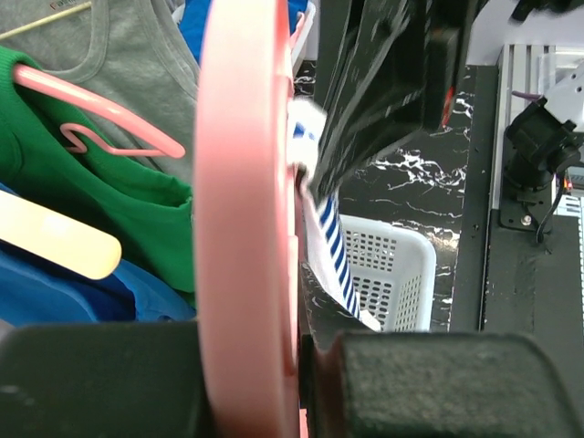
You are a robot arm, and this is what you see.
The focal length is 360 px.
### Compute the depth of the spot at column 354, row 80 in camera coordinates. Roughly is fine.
0.16 m.

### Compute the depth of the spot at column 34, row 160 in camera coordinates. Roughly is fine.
0.25 m.

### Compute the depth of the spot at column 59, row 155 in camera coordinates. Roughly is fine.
0.24 m.

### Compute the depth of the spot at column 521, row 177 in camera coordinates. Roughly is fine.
0.54 m.

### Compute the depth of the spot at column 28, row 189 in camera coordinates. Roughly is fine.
0.29 m.

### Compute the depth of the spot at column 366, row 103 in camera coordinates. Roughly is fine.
0.17 m.

